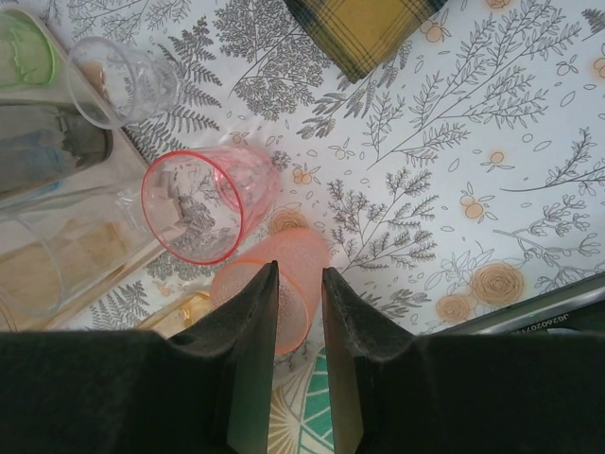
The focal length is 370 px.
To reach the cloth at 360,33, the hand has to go right.
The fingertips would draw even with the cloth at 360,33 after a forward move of 17.4 cm.
